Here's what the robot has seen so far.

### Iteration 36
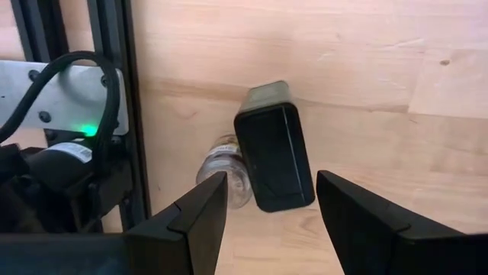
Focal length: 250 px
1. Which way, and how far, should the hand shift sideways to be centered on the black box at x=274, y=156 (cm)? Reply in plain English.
0.4 cm right or so.
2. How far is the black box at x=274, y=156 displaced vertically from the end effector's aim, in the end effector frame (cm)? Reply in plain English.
Estimate: 0.6 cm up.
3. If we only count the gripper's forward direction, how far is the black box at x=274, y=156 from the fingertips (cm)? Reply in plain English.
1.7 cm more.

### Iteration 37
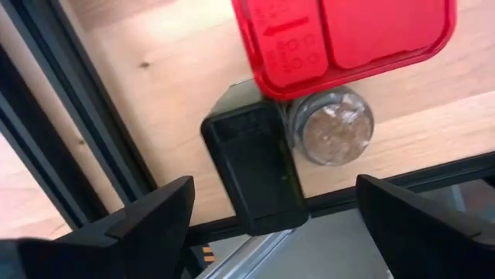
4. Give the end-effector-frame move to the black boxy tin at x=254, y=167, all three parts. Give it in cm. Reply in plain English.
0.8 cm left, 0.9 cm up and 0.0 cm back, gripper frame.
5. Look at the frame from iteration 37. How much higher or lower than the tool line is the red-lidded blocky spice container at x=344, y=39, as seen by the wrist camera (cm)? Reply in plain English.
5.9 cm up relative to the gripper axis.
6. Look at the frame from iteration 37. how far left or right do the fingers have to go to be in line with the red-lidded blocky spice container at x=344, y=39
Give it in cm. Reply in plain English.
Maybe 2.1 cm right.
